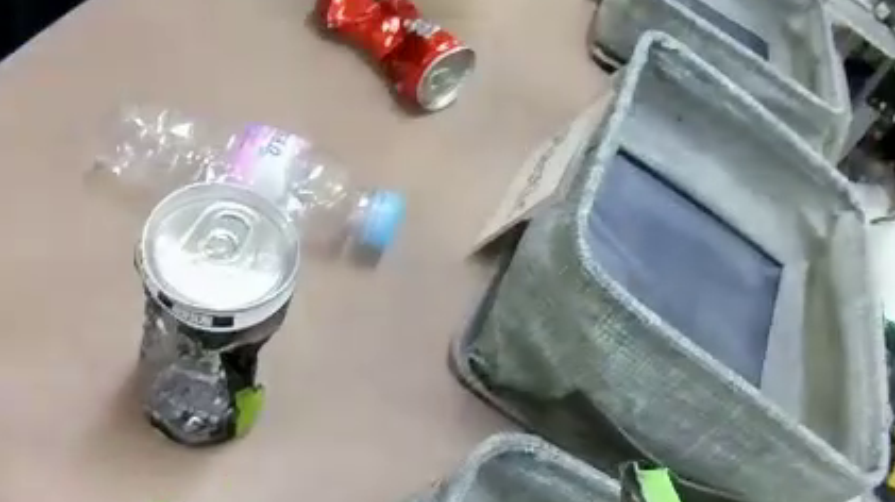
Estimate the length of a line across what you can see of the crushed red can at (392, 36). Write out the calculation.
Actual span ~ 4.8 cm
Edge pixels: (374, 59), (417, 8)
Span in pixels = sqrt((417 - 374)**2 + (59 - 8)**2) = 67 px
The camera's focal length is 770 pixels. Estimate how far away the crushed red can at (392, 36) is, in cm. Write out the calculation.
Distance from the camera = focal length * actual span / span in pixels = 770 * 4.8 / 67 = 55.2 cm
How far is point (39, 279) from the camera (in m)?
0.373
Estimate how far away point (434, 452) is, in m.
0.384
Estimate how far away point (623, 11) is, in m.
0.595
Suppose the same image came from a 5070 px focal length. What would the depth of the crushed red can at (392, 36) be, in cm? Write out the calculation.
Distance from the camera = focal length * actual span / span in pixels = 5070 * 4.8 / 67 = 363.2 cm
